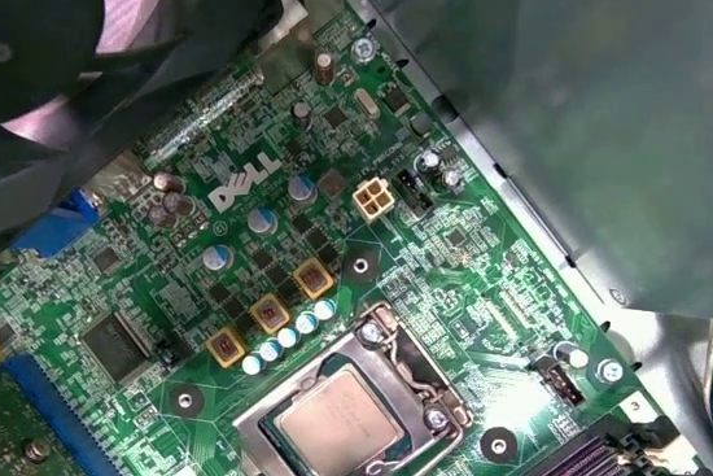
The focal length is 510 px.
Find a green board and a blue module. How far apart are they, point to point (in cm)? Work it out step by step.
Green board: at (463, 275), depth ≈ 16.9 cm
Blue module: at (74, 217), depth ≈ 16.6 cm
Gap across the image ≈ 12.9 cm
Depth gap = 16.9 - 16.6 = 0.3 cm
Total distance = sqrt(gap across the image^2 + depth gap^2) = sqrt(12.9^2 + 0.3^2) = 12.9 cm
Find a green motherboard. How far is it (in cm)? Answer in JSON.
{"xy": [143, 322], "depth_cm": 17.6}
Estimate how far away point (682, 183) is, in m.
0.10
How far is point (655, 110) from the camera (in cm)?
9.4
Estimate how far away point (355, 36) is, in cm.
17.0
